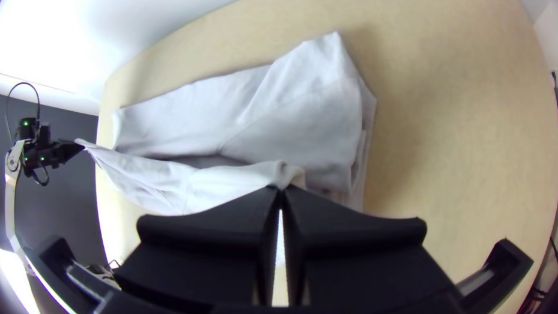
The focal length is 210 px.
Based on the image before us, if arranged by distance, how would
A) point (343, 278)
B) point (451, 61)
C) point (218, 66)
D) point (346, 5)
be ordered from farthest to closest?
point (218, 66) > point (346, 5) > point (451, 61) > point (343, 278)

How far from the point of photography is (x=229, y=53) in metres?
0.275

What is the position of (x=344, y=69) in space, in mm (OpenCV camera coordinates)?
(63, -83, 178)

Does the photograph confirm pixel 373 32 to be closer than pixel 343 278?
No

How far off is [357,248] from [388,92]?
197 millimetres

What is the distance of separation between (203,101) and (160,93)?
0.499 feet

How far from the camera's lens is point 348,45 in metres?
0.204

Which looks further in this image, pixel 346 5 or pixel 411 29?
pixel 346 5

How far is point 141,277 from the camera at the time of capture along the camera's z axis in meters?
0.029

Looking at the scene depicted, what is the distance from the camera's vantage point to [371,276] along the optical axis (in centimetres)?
3.4

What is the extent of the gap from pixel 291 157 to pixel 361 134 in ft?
0.244

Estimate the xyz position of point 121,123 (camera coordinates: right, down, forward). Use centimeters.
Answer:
(-38.7, -6.8, 39.2)

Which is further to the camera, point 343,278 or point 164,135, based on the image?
point 164,135

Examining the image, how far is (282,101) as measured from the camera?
0.211m

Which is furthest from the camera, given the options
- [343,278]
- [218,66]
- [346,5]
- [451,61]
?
[218,66]

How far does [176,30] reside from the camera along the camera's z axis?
0.370m

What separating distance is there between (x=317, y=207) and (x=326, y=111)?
0.142 m

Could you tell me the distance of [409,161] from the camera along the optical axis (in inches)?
7.03

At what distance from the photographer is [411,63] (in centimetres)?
17.3

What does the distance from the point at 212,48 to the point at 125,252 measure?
60.5 cm

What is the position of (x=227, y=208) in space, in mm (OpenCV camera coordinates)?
(-16, 17, 64)

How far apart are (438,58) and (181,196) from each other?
1.212ft

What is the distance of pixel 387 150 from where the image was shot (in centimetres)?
18.8
